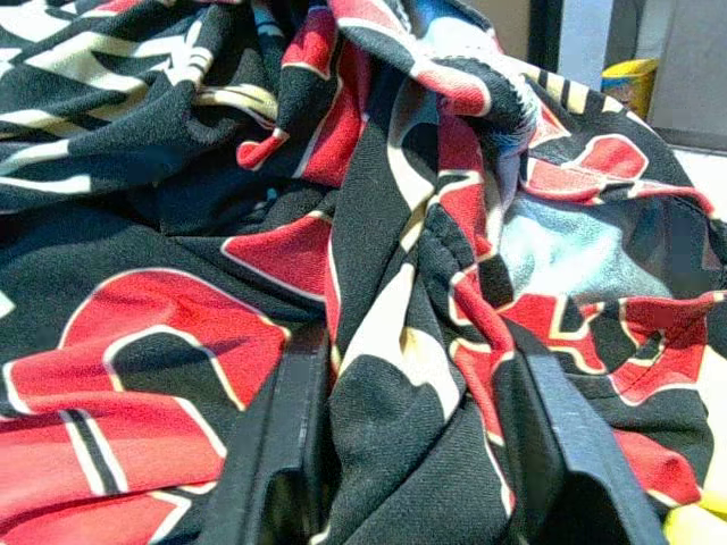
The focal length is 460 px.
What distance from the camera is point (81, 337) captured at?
0.099 metres

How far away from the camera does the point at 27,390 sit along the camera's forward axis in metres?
0.089

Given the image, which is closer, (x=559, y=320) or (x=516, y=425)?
(x=516, y=425)

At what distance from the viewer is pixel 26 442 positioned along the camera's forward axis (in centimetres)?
8.7

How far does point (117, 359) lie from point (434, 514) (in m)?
0.069

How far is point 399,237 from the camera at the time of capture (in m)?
0.099

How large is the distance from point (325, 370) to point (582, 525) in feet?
0.156

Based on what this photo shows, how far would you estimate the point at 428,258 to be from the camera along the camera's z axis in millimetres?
97

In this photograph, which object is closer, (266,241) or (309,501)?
(309,501)

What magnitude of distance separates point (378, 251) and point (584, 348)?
0.061m

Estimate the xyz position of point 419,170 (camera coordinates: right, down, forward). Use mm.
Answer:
(13, -21, 101)

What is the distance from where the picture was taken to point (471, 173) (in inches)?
3.92

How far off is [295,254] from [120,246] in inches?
1.54

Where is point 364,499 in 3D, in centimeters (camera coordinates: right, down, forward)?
(0.0, 3.9, 7.6)

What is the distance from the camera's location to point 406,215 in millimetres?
99

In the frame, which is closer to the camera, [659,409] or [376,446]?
[376,446]

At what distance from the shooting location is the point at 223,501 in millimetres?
65

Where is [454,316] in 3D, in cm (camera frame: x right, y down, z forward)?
(1.9, 1.0, 9.6)

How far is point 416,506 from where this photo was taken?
7.5cm

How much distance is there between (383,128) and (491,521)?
83 mm

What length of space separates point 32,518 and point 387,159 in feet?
0.314
